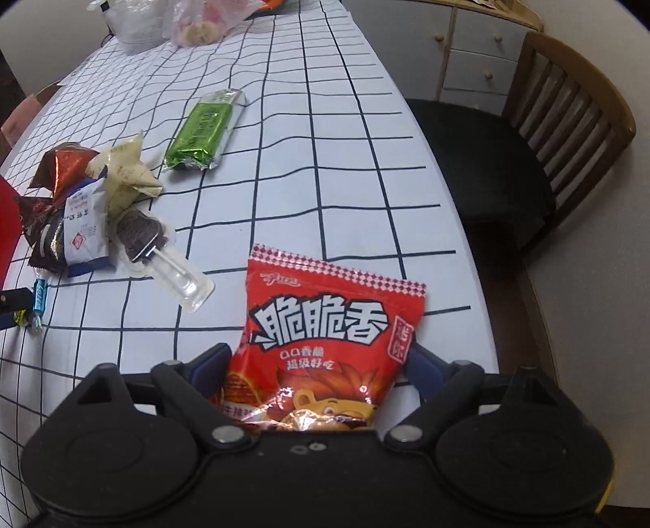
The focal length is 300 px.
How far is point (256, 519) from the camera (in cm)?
3.5
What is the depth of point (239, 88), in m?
0.290
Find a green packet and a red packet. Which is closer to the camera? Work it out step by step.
Green packet: at (199, 143), depth ≈ 22.1 cm
Red packet: at (321, 352), depth ≈ 12.6 cm
Depths: 12.6 < 22.1
Closer: red packet
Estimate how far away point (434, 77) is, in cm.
68.0
